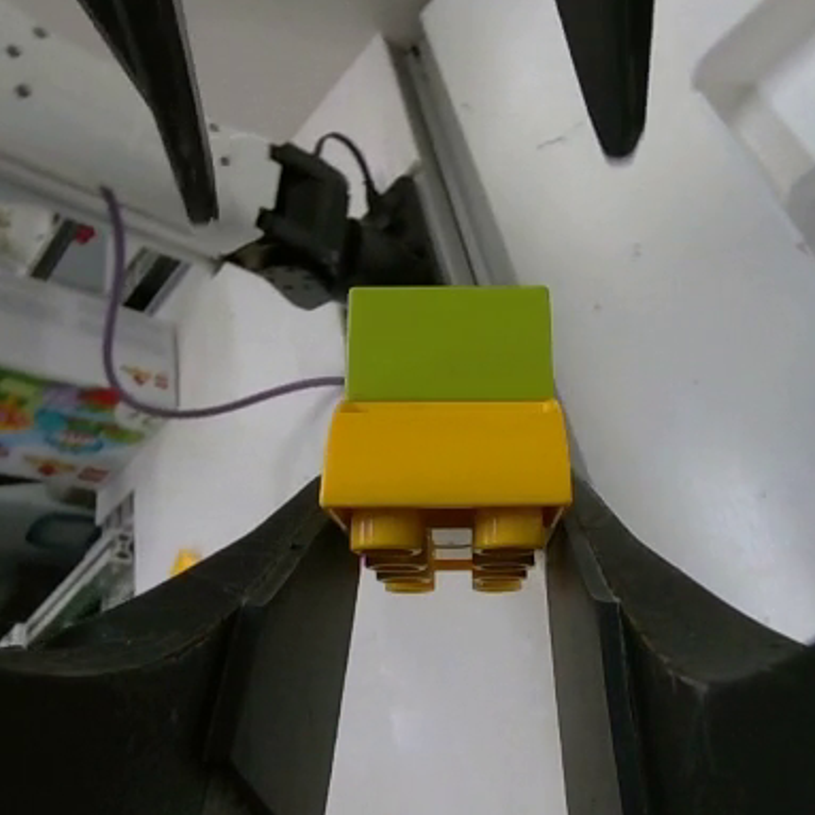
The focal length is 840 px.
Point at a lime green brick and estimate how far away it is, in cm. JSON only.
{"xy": [422, 341], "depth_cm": 12.7}
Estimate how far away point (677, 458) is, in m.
0.43
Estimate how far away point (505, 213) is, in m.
0.58
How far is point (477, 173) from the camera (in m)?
0.62
